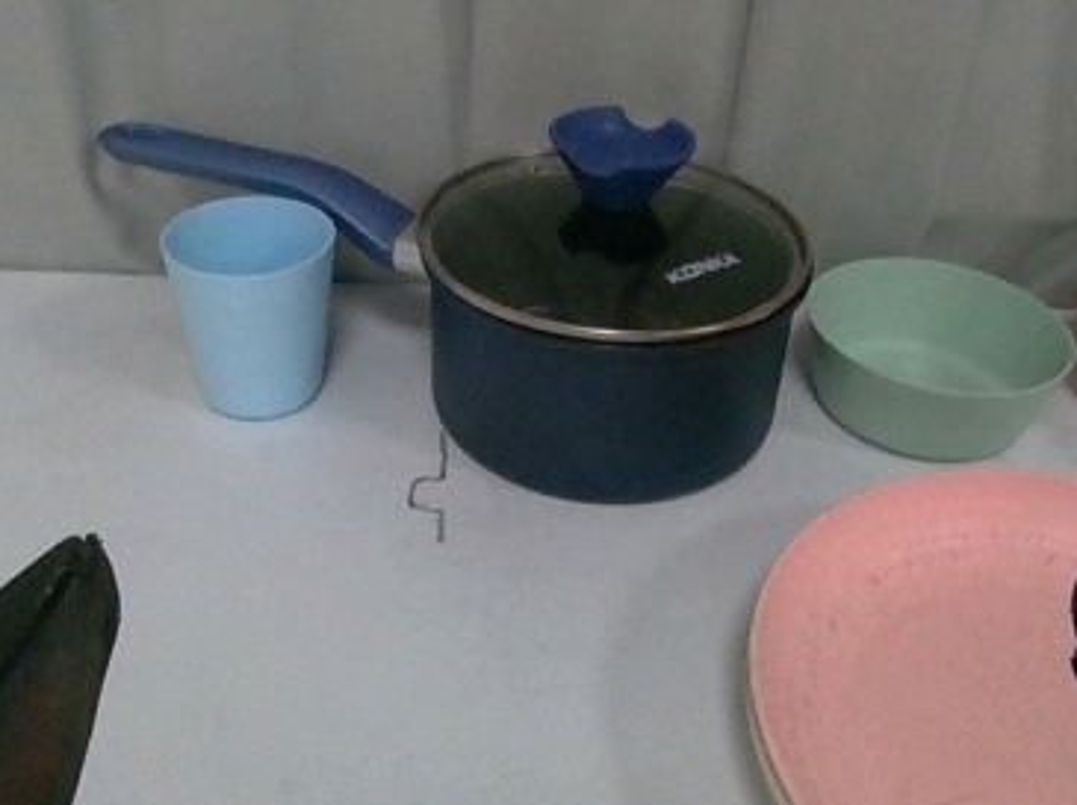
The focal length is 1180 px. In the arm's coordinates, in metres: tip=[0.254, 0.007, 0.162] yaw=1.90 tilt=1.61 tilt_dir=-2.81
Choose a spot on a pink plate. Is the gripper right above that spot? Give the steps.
Pink plate: pixel (936, 729)
Going straight down, the gripper lands: below the image
Gap right in the image ≈ 0.157 m
Gap up in the image ≈ 0.197 m
Image right, in the arm's axes = (cos(yaw), sin(yaw)) = (cos(1.90), sin(1.90)) = (-0.323, 0.946)
Image up, in the arm's axes = (-sin(yaw), cos(yaw)) = (-0.946, -0.323)
Move = gap right * image right + gap up * image up = 0.157 * (-0.323, 0.946) + 0.197 * (-0.946, -0.323) = (-0.237, 0.085) m
New position = tip + move = (0.254, 0.007) + (-0.237, 0.085) = (0.017, 0.092) m
Length of the move = sqrt((-0.237)^2 + 0.085^2) = 0.252 m
Lined up (within 0.02 m)? 0.252 >= 0.02, so no
